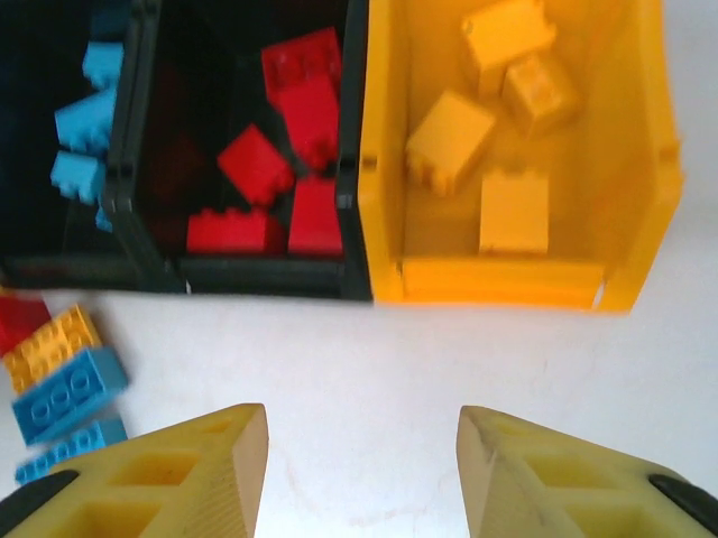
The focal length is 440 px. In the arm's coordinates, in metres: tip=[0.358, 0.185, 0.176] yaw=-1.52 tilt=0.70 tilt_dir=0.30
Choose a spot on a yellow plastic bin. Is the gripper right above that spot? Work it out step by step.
Yellow plastic bin: at (495, 280)
Going straight down, the gripper lands at: (419, 387)
Error right in the picture ≈ 0.040 m
Error up in the picture ≈ 0.051 m
Picture right, in the arm's axes = (cos(yaw), sin(yaw)) = (cos(-1.52), sin(-1.52)) = (0.051, -0.999)
Picture up, in the arm's axes = (-sin(yaw), cos(yaw)) = (0.999, 0.051)
Move = error right · picture right + error up · picture up = 0.040 · (0.051, -0.999) + 0.051 · (0.999, 0.051) = (0.053, -0.037) m
Target = tip + move = (0.358, 0.185) + (0.053, -0.037) = (0.411, 0.148) m
Distance to move = √(0.053² + (-0.037)²) = 0.065 m
Lined up (within 0.02 m)? 0.065 ≥ 0.02, so no
